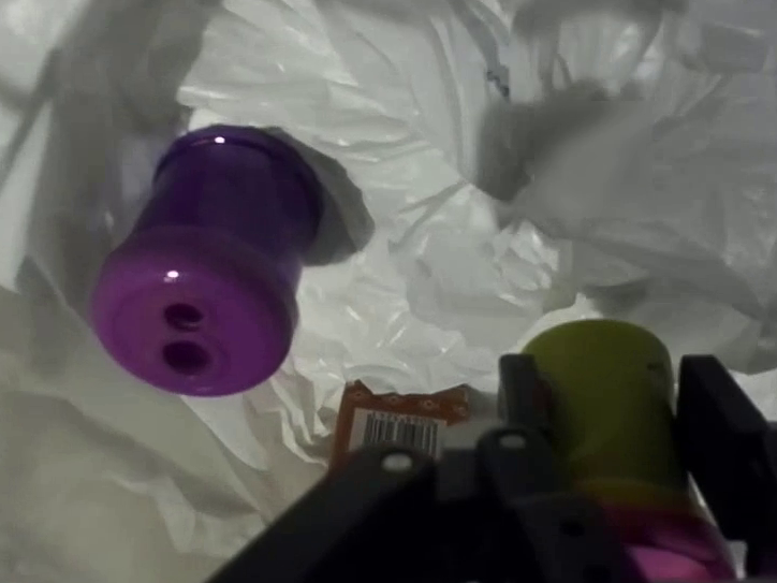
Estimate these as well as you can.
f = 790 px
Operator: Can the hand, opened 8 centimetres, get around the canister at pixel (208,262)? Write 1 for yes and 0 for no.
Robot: 1
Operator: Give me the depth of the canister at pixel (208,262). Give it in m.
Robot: approx. 0.172 metres
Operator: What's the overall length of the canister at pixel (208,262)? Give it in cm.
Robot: approx. 6.8 centimetres
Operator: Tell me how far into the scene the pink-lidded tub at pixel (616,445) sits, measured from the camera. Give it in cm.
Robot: approx. 15.0 centimetres
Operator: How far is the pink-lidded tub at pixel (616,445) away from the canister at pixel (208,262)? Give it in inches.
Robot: approx. 3.7 inches
